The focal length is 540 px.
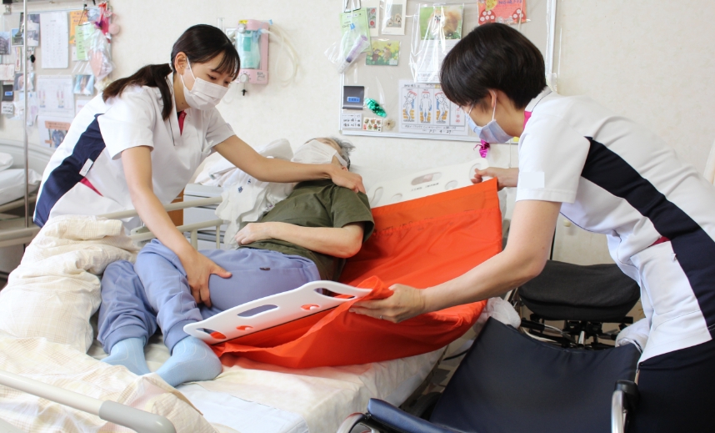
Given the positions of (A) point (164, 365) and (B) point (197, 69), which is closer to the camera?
(A) point (164, 365)

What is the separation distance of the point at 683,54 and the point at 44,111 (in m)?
3.79

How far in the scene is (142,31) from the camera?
330 centimetres

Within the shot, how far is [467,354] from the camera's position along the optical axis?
1.57 metres

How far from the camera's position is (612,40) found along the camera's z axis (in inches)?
92.2

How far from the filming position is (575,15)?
2.39 m

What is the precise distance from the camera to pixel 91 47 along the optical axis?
343 centimetres

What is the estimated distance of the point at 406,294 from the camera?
109 cm

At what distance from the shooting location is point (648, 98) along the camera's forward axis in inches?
91.0

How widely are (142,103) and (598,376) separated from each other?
1549 mm

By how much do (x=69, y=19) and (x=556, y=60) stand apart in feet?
9.85

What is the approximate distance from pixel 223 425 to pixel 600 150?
0.88m

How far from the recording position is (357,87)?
9.22 feet

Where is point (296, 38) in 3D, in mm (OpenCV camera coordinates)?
(-335, -971, 2936)

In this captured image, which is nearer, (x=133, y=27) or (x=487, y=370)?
(x=487, y=370)

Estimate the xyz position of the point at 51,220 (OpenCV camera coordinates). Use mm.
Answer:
(-868, 12, 1520)

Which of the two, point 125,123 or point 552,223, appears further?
point 125,123

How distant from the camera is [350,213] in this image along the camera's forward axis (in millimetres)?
1844

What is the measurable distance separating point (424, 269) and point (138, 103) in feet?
3.55

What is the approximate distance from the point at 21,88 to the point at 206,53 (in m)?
2.16

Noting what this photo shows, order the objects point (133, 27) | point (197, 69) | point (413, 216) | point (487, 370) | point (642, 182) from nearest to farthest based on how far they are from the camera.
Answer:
1. point (642, 182)
2. point (487, 370)
3. point (197, 69)
4. point (413, 216)
5. point (133, 27)

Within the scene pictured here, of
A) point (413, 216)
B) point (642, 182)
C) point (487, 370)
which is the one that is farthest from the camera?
point (413, 216)

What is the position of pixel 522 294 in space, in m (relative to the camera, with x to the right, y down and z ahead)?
(0.62, 0.30, 2.02)
